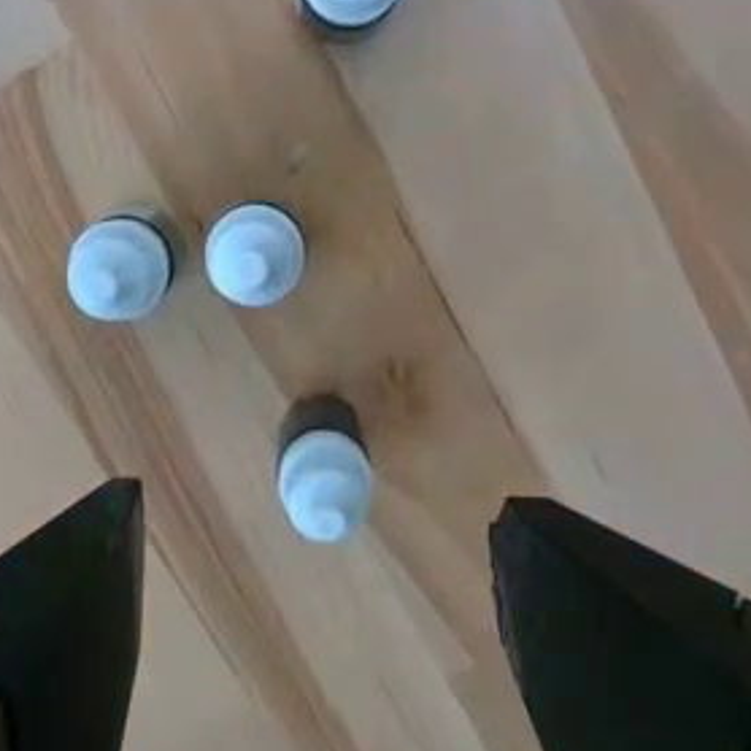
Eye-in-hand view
> Looking at this photo, what's the depth of the small white-capped bottle @ [122, 252]? Tell me briefly.
From where the picture was taken, the small white-capped bottle @ [122, 252] is about 14.8 centimeters away.
> Planning a pinch grasp: is the small white-capped bottle @ [122, 252] narrower than the 0.9 centimeters finger gap?
No.
